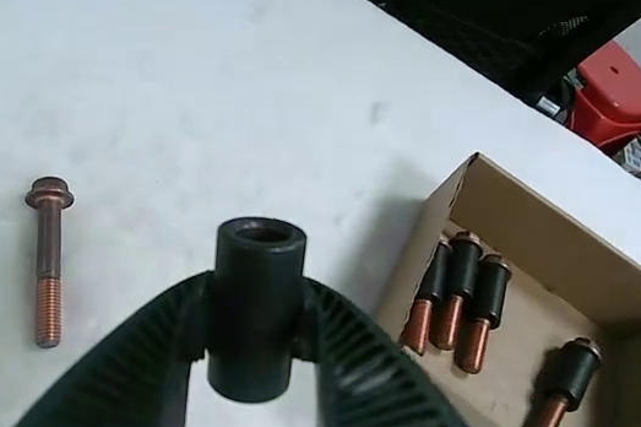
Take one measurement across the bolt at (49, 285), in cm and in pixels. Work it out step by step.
Real span ~ 7.5 cm
Edges: (49, 177), (49, 347)
Span in pixels = 347 - 177 = 170 px
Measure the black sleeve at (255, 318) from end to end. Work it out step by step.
Real span ~ 4.2 cm
Edges: (251, 403), (260, 217)
Span in pixels = sqrt((260 - 251)**2 + (403 - 217)**2) = 186 px
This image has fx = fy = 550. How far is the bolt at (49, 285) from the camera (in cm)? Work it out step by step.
Distance = focal length * real span / span in pixels = 550 * 7.5 / 170 = 24.3 cm
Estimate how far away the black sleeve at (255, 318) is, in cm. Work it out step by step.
Distance = focal length * real span / span in pixels = 550 * 4.2 / 186 = 12.4 cm
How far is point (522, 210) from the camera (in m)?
0.29
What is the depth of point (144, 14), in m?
0.37
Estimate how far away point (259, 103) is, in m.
0.36
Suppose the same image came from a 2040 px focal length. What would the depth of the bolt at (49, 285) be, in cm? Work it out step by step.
Distance = focal length * real span / span in pixels = 2040 * 7.5 / 170 = 90.0 cm
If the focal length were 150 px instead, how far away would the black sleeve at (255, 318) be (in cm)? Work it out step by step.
Distance = focal length * real span / span in pixels = 150 * 4.2 / 186 = 3.4 cm
